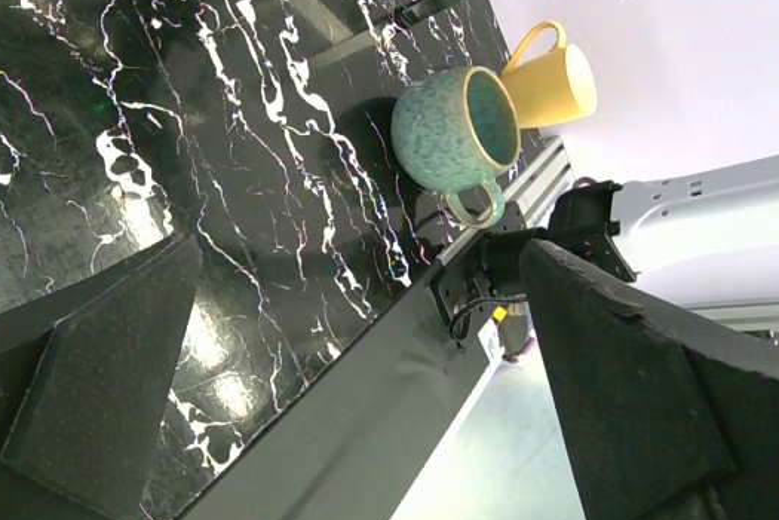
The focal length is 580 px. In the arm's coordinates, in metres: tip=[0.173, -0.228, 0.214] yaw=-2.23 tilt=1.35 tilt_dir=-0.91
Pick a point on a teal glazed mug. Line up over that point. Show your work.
Teal glazed mug: pixel (456, 134)
Going straight down, the gripper lands at: (46, 318)
Offset right in the image ≈ 0.253 m
Offset up in the image ≈ 0.167 m
Image right, in the arm's axes = (cos(yaw), sin(yaw)) = (cos(-2.23), sin(-2.23)) = (-0.612, -0.790)
Image up, in the arm's axes = (-sin(yaw), cos(yaw)) = (0.790, -0.612)
Move = offset right × image right + offset up × image up = 0.253 × (-0.612, -0.790) + 0.167 × (0.790, -0.612) = (-0.023, -0.302) m
Target = tip + move = (0.173, -0.228) + (-0.023, -0.302) = (0.150, -0.530) m
Distance to move = √((-0.023)² + (-0.302)²) = 0.303 m
Lined up to begin with (within 0.02 m)? 0.303 ≥ 0.02, so no
